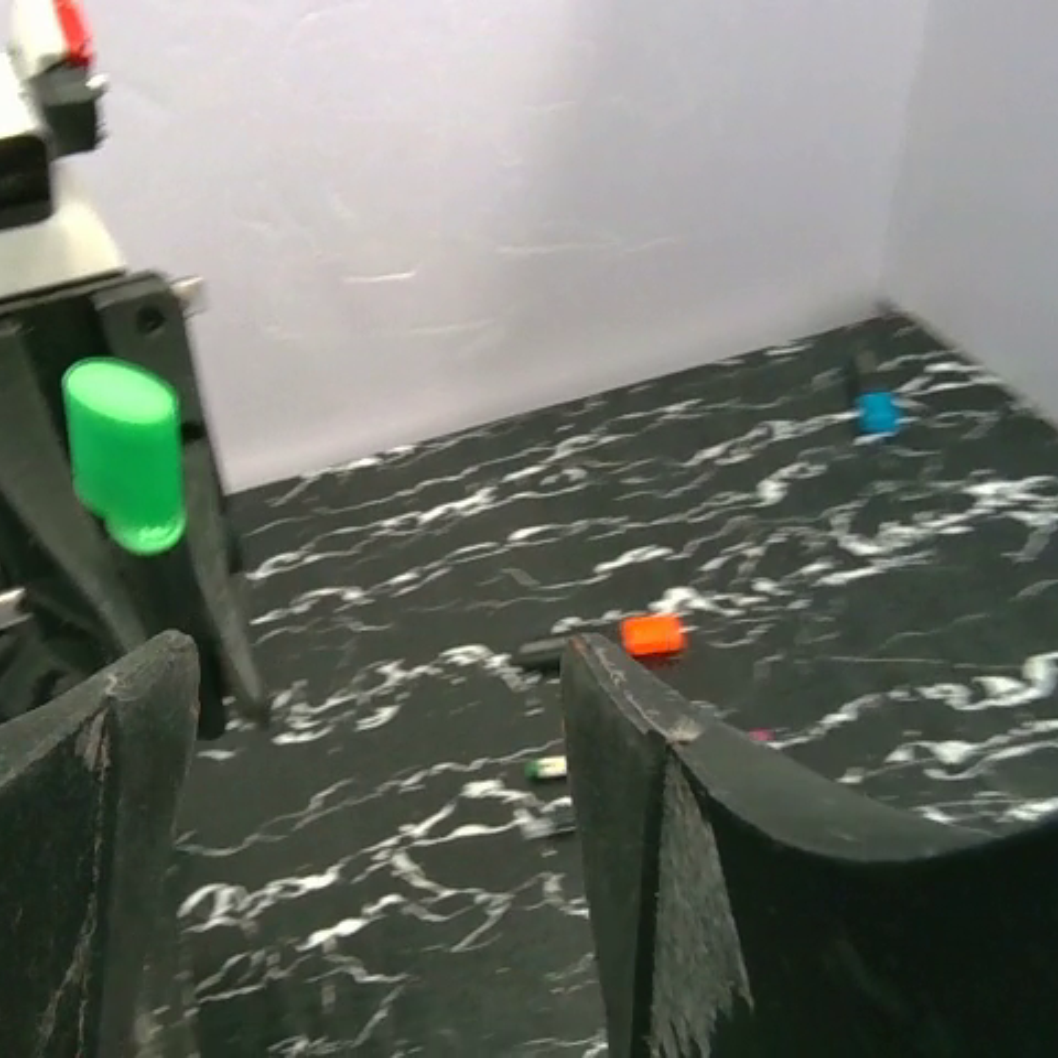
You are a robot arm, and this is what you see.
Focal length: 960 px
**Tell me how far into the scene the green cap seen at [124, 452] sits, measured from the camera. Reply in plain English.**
In this image, the depth of the green cap seen at [124, 452] is roughly 20cm.

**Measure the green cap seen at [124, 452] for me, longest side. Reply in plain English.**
In the real world, the longest dimension of the green cap seen at [124, 452] is about 4cm.

